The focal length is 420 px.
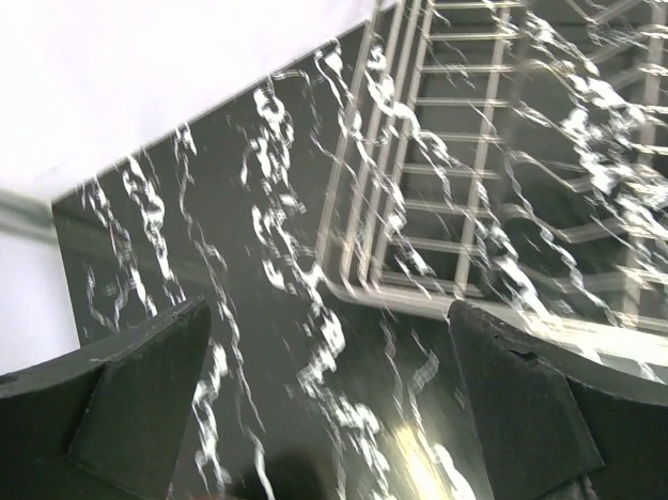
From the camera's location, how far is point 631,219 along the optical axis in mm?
304

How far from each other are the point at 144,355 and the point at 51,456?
0.033m

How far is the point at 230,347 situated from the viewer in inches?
14.49

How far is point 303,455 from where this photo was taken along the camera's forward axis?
33.1 cm

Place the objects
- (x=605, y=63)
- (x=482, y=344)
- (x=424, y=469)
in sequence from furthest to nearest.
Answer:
(x=605, y=63), (x=424, y=469), (x=482, y=344)

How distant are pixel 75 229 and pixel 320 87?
0.301m

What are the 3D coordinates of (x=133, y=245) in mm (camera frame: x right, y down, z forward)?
(-203, -5, 421)

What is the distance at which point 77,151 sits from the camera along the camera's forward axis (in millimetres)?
416

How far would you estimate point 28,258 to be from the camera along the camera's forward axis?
43.5 centimetres

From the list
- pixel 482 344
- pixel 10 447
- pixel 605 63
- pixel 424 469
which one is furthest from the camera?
pixel 605 63

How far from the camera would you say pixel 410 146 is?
36.4 centimetres

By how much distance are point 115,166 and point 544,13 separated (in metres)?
0.443

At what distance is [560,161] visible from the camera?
327mm

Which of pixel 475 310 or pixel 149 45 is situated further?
pixel 149 45

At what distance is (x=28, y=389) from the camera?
0.067m

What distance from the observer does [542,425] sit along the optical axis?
0.082 metres

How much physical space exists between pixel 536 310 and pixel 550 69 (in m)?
0.201

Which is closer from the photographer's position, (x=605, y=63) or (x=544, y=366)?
(x=544, y=366)

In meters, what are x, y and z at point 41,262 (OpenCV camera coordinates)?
(-0.314, 0.013, 0.444)

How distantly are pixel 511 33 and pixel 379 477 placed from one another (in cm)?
38.4

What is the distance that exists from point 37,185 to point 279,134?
10.41 inches

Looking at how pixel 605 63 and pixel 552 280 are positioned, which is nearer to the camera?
pixel 552 280

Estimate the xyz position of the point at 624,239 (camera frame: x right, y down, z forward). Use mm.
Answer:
(214, -7, 303)
